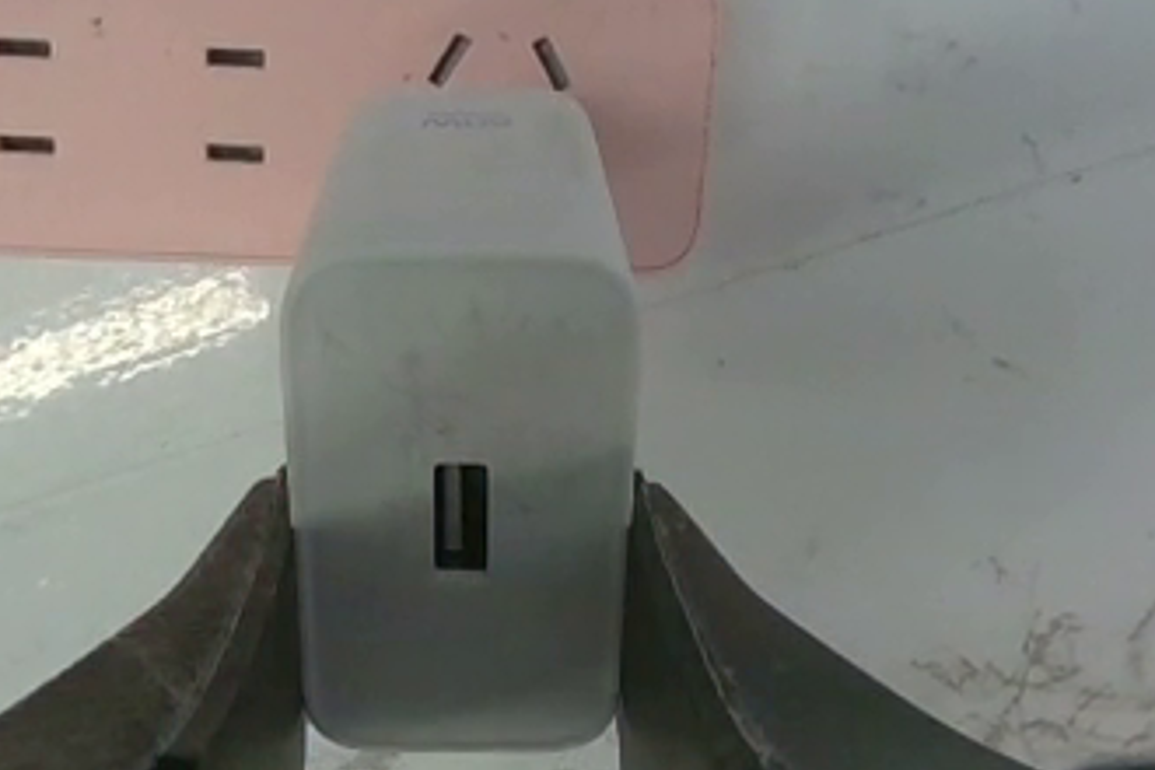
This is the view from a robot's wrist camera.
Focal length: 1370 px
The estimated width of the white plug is 3.1 cm.
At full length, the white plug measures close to 7.2 cm.
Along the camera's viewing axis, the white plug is 11.8 cm out.
